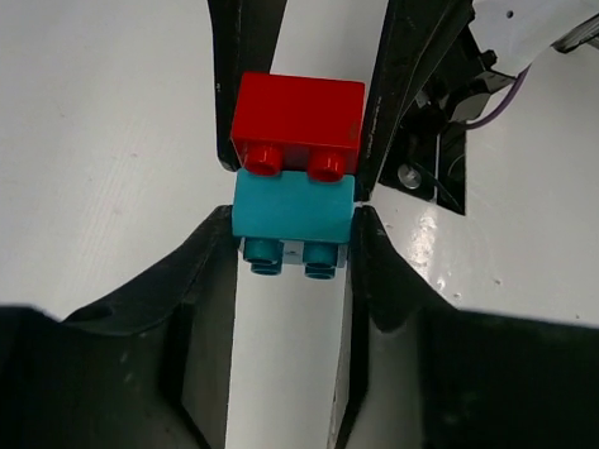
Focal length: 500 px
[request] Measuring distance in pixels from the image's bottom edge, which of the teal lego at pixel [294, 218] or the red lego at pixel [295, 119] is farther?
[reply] the red lego
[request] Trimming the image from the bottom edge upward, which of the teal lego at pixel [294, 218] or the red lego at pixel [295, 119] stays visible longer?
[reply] the red lego
